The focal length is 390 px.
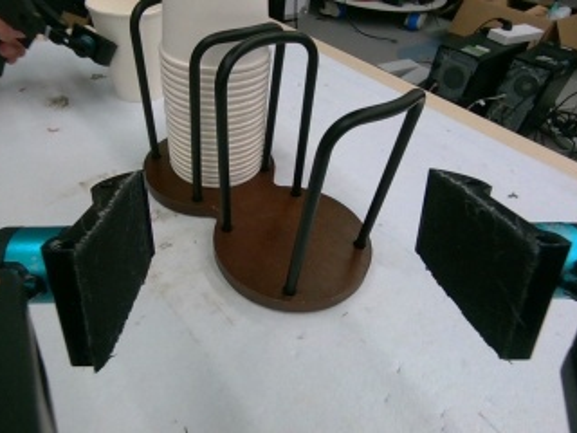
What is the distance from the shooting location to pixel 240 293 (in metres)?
0.240

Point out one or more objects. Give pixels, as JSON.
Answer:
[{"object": "rack", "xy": [291, 244]}]

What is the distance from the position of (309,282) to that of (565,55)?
1808 mm

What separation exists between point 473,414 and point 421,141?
0.261 m

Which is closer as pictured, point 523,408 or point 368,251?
point 523,408

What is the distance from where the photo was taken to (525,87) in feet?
5.036

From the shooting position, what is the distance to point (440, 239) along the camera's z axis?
10.6 centimetres

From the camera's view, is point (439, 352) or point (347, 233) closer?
point (439, 352)

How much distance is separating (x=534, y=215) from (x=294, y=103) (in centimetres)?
24.6

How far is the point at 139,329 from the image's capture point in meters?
0.217

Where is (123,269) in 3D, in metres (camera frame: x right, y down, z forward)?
(-0.038, 0.012, 0.087)

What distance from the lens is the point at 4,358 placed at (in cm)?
4.8

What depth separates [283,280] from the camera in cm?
24.1

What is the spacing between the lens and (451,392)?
216 millimetres

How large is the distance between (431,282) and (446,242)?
17.8cm

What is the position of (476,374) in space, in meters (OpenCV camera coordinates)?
(0.103, 0.087, 0.225)

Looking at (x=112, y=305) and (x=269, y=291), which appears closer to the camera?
(x=112, y=305)

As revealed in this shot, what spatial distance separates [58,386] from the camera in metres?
0.188
